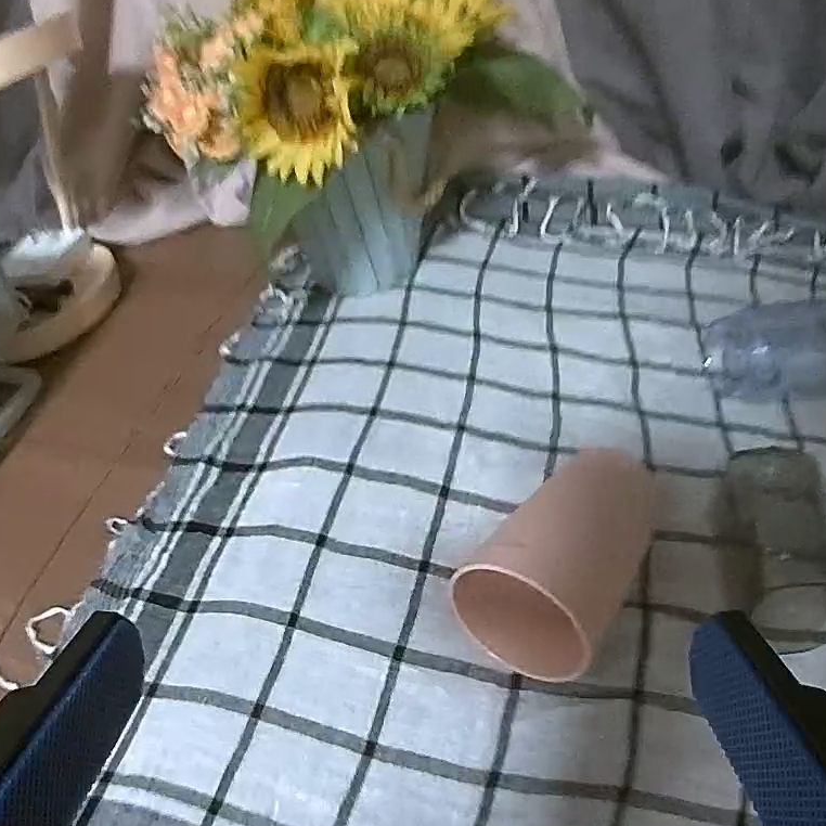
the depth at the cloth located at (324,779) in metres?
0.275
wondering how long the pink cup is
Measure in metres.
0.118
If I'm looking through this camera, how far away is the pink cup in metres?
0.264
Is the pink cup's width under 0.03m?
No.
